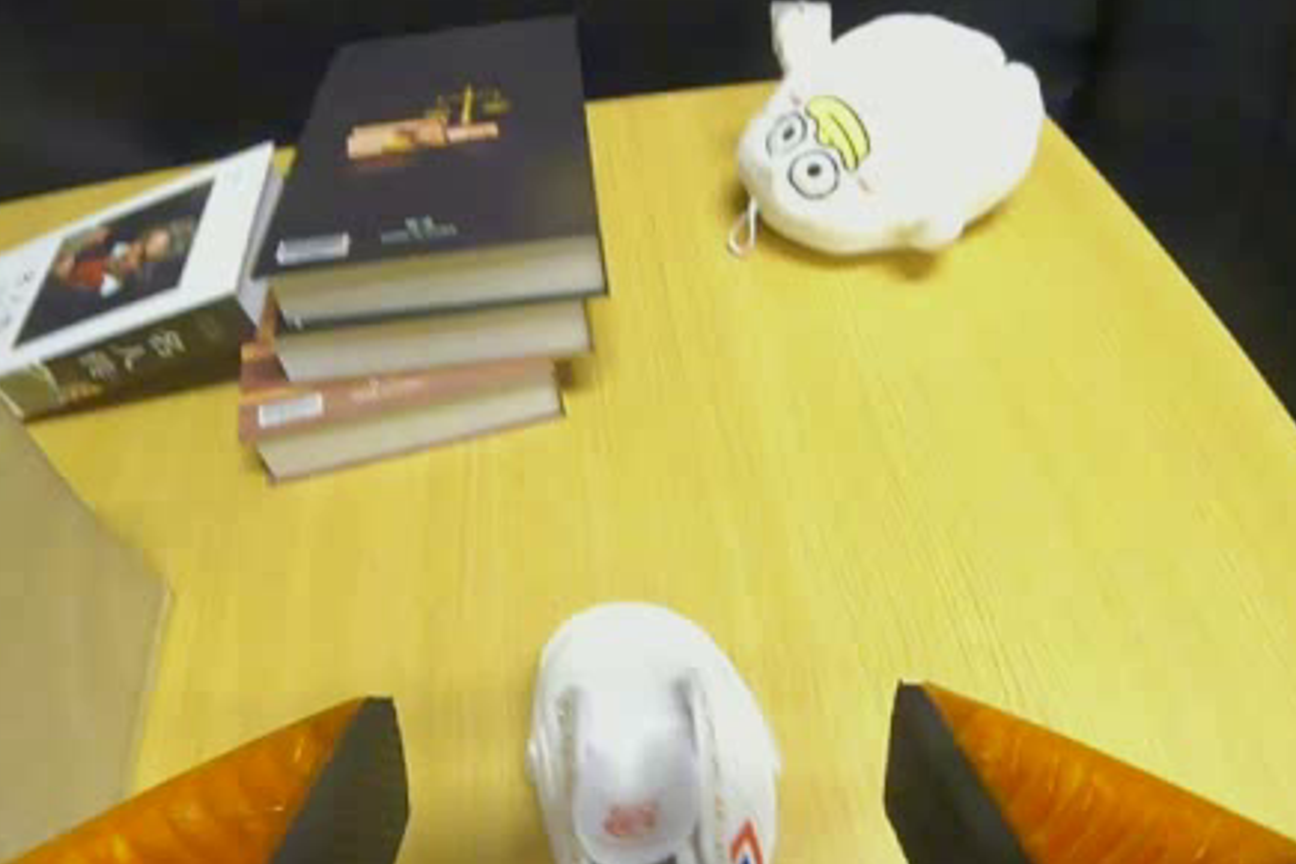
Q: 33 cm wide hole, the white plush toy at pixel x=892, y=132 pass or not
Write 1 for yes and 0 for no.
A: 1
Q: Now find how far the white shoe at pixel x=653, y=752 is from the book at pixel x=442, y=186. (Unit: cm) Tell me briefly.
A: Best guess: 32.1 cm.
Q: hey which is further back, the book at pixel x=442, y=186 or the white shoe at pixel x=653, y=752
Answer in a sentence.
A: The book, it's more distant.
